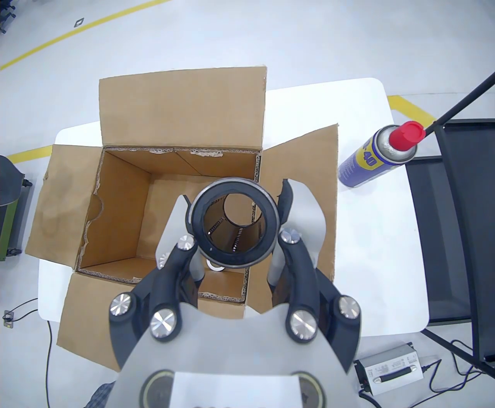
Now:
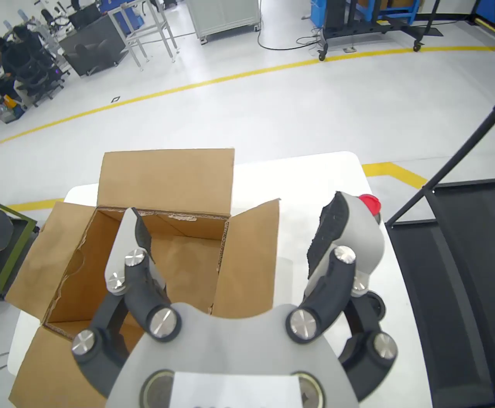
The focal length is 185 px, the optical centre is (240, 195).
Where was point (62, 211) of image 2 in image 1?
[64, 155]
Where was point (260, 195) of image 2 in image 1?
[277, 129]
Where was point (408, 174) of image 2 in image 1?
[415, 109]
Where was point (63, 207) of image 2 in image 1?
[64, 150]
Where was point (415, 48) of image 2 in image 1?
out of view
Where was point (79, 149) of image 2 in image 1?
[49, 88]
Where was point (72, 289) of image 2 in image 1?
[98, 234]
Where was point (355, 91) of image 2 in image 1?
[369, 8]
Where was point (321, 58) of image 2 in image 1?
out of view
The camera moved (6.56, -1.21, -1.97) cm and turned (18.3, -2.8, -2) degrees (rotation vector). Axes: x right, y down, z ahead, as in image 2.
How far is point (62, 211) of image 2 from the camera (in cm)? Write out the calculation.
In image 1: (64, 155)
Lens distortion: too large to triangulate
Depth by eye ≈ 38.7 cm
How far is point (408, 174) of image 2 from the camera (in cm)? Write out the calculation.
In image 1: (415, 109)
Lens distortion: too large to triangulate
Depth by eye ≈ 111.1 cm
